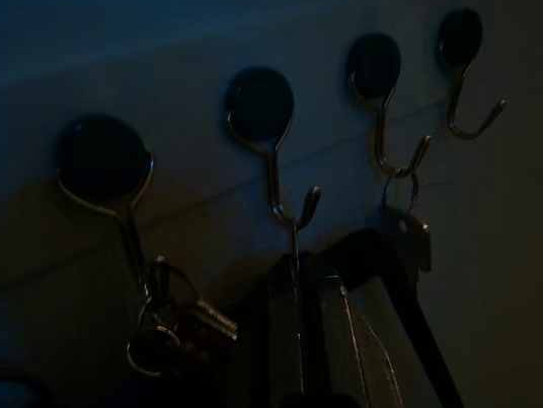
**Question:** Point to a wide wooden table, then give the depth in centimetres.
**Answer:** This photo doesn't show any wide wooden table.

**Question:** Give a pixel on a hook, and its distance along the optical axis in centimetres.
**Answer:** [265, 126], 10.4 cm

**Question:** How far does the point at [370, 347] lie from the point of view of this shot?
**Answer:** 7.4 cm

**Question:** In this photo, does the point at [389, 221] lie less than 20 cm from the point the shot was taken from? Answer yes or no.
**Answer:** yes

